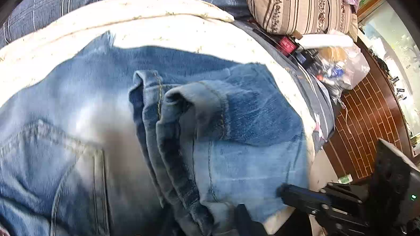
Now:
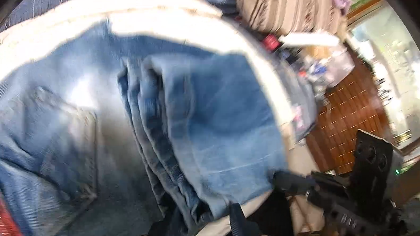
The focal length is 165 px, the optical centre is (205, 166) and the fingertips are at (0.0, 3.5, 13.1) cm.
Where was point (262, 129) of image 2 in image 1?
[282, 144]
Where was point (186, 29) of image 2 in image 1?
[198, 38]
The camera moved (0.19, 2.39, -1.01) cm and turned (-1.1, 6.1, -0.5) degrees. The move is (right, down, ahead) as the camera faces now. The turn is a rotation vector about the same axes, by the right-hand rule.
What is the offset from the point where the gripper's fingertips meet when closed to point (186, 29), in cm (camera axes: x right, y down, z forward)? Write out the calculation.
In image 1: (198, 38)
Lens distortion: too large to triangulate
Estimated depth ≈ 18.6 cm
Right of the camera ≈ -3.0 cm
Down from the camera ≈ -21.0 cm
From the fingertips = (right, down, depth) − fingertips = (-3.0, -21.0, 18.6) − (0.0, 3.5, 13.1) = (-3.0, -24.5, 5.5) cm
Would closing now pinch that exact spot? no
